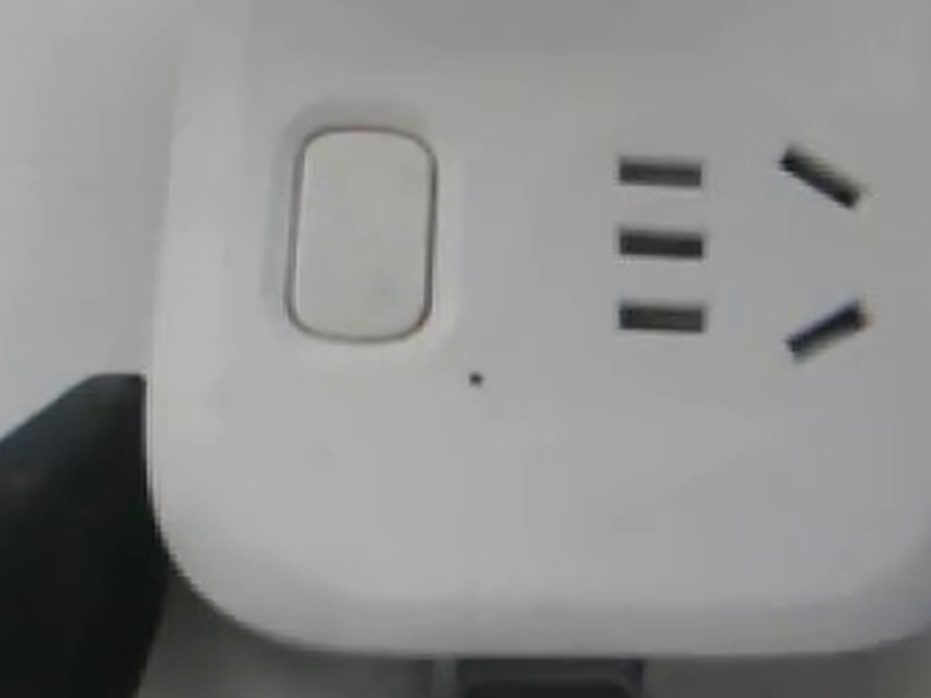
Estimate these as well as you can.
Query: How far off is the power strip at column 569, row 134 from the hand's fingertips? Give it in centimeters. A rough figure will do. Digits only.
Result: 4
